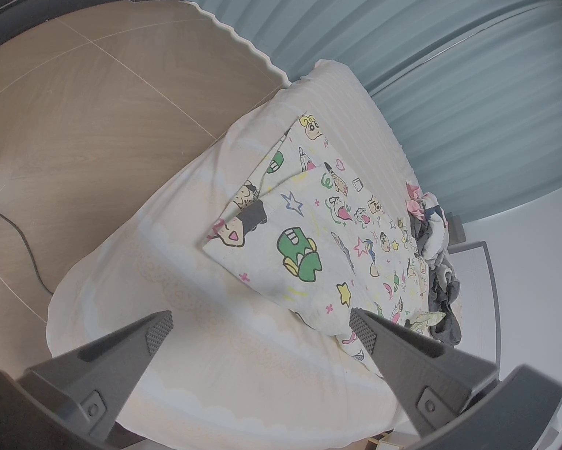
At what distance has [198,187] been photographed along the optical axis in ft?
0.52

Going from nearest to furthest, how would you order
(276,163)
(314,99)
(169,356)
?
(169,356) < (276,163) < (314,99)

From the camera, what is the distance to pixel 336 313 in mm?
157

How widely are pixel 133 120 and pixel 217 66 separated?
641 millimetres

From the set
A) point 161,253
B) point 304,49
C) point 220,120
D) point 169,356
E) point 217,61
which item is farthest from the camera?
point 304,49

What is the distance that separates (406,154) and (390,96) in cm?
51.3

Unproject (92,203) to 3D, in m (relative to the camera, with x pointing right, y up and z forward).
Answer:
(-0.489, 0.054, 0.353)

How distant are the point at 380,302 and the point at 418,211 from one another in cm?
55.6

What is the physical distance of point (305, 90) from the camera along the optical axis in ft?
1.25

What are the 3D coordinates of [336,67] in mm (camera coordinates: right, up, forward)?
(282, 732, 723)

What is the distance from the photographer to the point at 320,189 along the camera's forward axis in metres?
0.23

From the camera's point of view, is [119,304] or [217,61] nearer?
[119,304]

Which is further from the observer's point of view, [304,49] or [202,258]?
[304,49]

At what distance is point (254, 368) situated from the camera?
4.64 inches

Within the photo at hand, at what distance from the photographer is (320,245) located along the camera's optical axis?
179mm

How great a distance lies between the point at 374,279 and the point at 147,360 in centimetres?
28.0

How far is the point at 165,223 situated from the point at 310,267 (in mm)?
124

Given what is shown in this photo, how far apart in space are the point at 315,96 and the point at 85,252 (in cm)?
67.0

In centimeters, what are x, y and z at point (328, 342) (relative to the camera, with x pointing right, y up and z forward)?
(4.9, -11.6, 17.0)

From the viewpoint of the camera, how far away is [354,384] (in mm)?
185

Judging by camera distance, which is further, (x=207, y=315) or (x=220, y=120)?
(x=220, y=120)

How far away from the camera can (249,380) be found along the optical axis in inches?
4.46

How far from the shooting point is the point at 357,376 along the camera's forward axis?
19.2 cm
